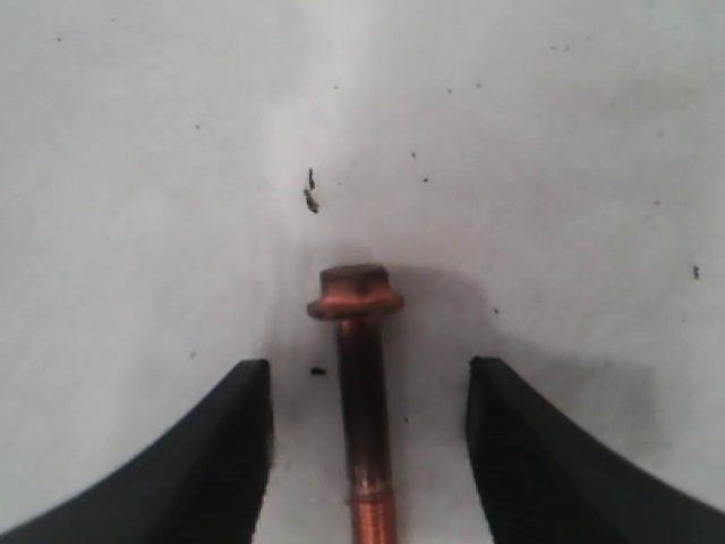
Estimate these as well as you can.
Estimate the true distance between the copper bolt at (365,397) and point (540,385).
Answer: That's roughly 4.1 cm.
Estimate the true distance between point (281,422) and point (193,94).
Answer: That's roughly 8.1 cm.
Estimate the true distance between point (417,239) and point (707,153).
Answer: That's roughly 6.8 cm.
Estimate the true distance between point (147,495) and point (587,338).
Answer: That's roughly 9.9 cm.
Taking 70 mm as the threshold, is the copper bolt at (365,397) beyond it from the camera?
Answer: Yes.
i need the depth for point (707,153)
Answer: It's about 12.8 cm away.
